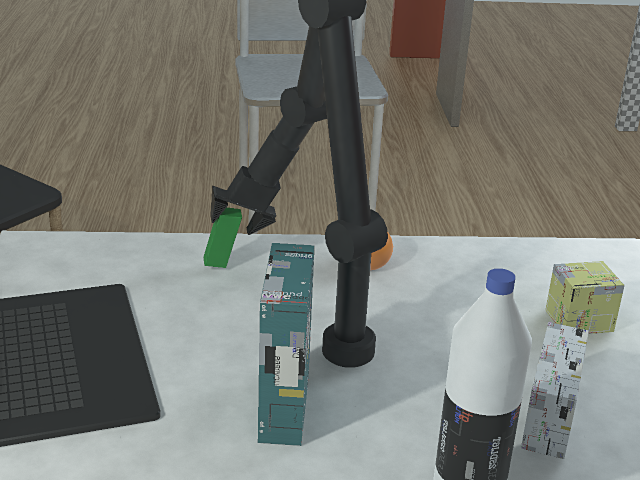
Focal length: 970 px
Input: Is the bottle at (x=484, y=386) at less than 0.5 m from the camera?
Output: No.
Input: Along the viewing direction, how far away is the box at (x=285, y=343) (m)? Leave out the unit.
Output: 1.18
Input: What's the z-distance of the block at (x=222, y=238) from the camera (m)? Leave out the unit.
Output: 1.59
